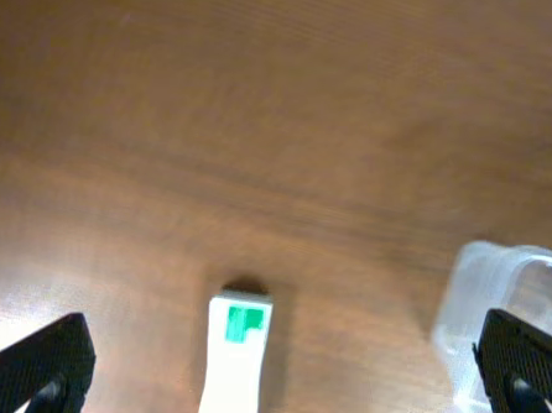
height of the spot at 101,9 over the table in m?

0.000

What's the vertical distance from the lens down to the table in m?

0.367

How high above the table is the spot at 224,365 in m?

0.028

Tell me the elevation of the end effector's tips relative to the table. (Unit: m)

0.273

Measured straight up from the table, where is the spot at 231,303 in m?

0.028

